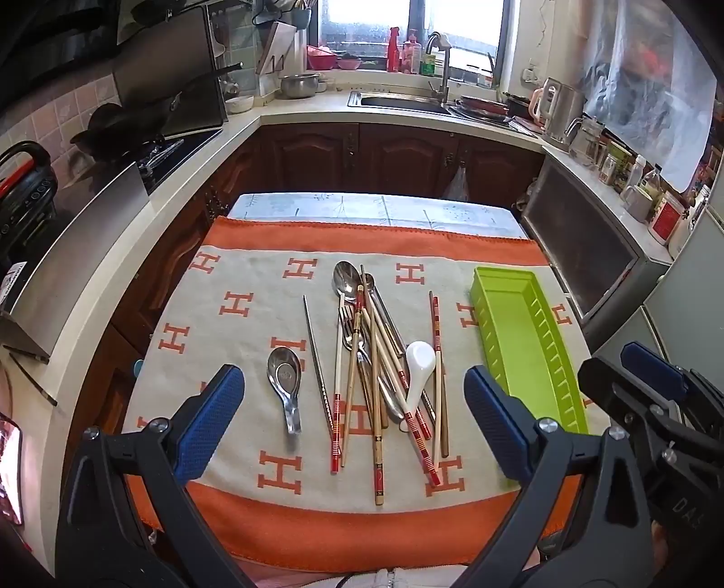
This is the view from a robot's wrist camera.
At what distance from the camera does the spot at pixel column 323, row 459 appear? Estimated at 23.8 centimetres.
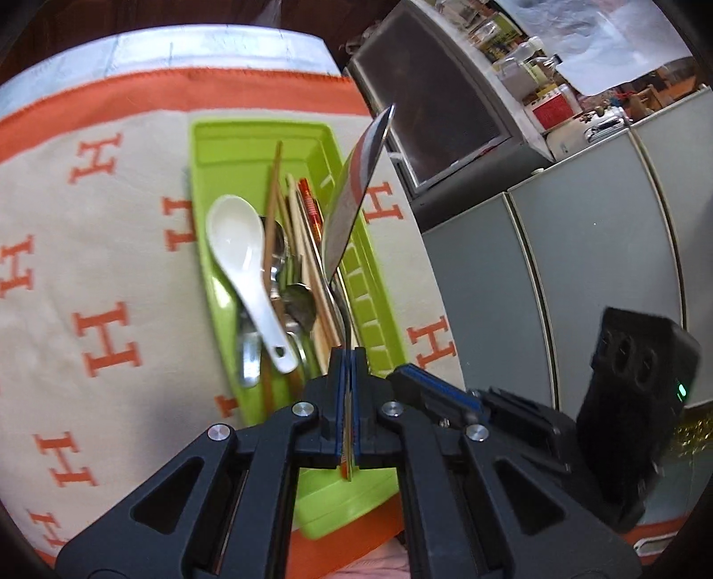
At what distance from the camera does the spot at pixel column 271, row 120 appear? Estimated at 17.3 centimetres.
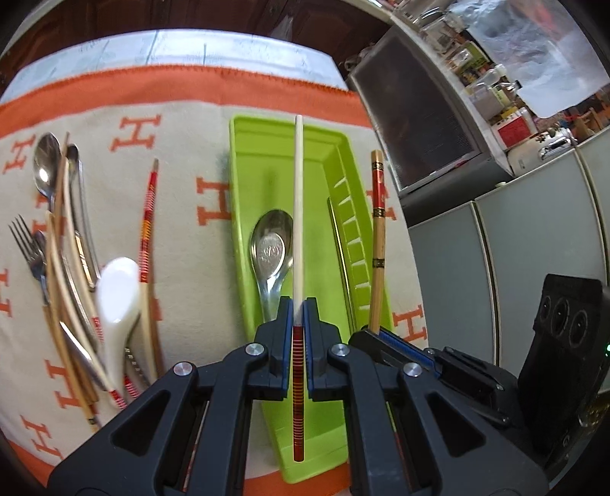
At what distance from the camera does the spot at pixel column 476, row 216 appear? Estimated at 43.6 centimetres.
